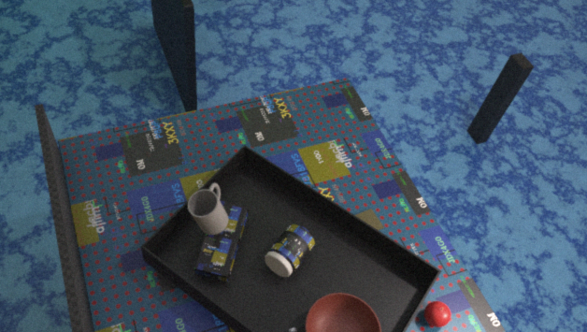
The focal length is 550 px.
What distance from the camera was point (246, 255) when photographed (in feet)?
4.500

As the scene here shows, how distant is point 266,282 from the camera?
1335mm

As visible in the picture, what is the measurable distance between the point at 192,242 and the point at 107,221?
0.227 meters

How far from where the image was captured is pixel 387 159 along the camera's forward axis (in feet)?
5.303

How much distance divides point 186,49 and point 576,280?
1945mm

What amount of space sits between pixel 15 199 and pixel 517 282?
7.175ft

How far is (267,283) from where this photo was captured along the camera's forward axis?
133.4cm

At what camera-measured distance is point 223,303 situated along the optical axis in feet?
4.233

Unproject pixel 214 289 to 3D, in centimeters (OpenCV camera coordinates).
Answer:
(-19.1, 29.7, 130.8)

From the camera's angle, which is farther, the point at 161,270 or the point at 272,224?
the point at 272,224

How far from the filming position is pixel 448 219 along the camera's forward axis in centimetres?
252.9

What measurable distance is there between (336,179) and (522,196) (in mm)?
1471

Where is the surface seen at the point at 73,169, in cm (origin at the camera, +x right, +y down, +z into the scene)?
(-60.2, 1.0, 146.3)

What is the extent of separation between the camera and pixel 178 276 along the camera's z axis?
1.243 meters

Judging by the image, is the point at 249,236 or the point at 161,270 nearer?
the point at 161,270

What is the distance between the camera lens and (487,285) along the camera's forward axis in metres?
2.351
